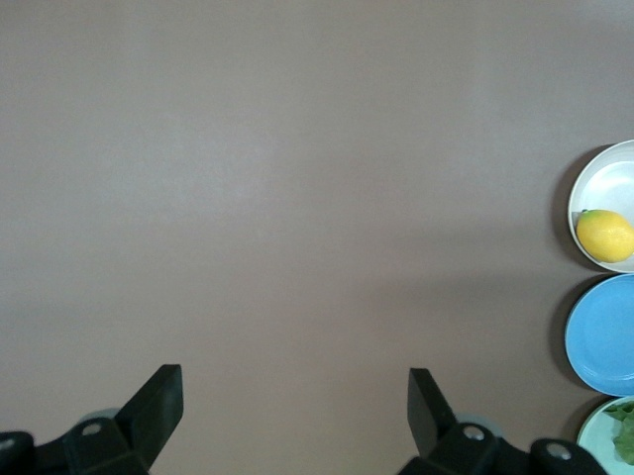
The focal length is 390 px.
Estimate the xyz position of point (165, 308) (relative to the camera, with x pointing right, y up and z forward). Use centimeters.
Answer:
(-24.8, -10.7, 61.5)

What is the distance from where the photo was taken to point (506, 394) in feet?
2.03

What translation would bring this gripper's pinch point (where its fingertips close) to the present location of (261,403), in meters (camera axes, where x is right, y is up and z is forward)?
(-0.087, -0.203, 0.463)

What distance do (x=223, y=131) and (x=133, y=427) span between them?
0.53 meters

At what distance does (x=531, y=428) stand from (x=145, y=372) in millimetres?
638

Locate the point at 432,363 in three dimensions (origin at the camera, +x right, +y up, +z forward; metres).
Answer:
(0.181, -0.197, 0.618)

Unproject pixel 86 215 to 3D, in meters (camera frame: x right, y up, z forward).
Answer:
(-0.369, 0.042, 0.603)

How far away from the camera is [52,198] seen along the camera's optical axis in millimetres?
599

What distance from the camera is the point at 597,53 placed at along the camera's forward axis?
56.9 cm

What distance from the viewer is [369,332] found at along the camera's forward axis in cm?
62.0

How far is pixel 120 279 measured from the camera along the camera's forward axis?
61.4 cm

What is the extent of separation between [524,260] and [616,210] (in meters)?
0.16

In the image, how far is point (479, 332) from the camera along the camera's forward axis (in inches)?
24.28

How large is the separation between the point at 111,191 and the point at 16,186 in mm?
146

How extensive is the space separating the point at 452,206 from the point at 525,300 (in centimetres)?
19.3

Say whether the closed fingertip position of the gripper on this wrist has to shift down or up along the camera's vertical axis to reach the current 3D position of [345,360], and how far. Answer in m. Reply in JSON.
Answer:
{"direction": "down", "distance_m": 0.131}

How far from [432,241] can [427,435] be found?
1.676 feet

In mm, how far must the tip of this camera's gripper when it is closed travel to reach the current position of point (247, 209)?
462

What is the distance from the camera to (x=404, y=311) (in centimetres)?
61.5

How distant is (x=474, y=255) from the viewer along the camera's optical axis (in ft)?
2.00

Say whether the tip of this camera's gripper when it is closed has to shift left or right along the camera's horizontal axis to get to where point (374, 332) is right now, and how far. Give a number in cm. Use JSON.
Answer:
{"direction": "right", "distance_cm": 9.9}

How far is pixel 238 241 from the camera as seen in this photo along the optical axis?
606mm
